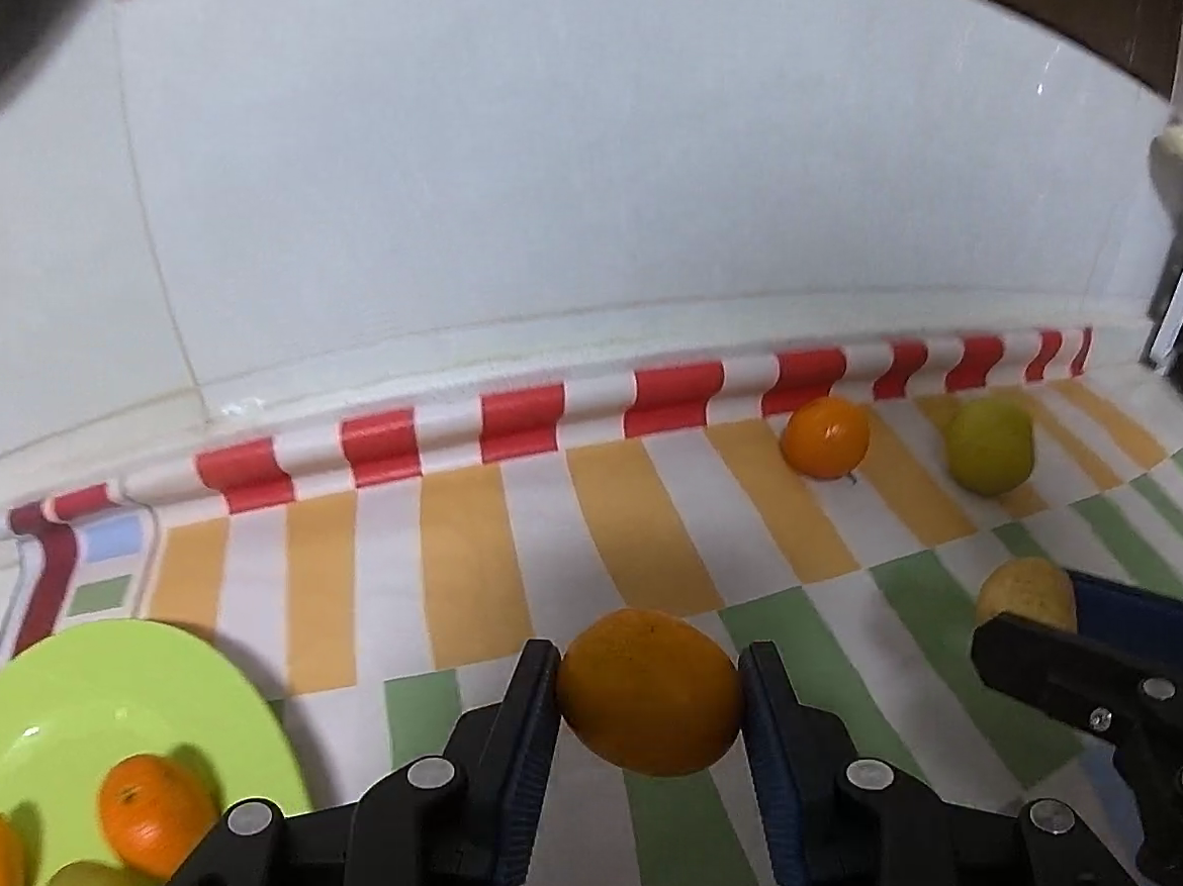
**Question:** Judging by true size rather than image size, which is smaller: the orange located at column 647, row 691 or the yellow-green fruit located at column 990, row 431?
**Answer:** The orange

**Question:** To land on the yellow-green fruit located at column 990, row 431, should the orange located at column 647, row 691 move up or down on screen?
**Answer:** Up

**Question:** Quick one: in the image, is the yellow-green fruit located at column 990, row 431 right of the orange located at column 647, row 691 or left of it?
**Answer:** Right

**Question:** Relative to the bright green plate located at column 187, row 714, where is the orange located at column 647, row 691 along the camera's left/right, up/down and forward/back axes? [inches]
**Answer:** Right by 6.3 inches, up by 1.6 inches, back by 2.3 inches

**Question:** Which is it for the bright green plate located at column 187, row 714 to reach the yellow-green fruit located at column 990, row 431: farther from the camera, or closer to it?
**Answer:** Farther

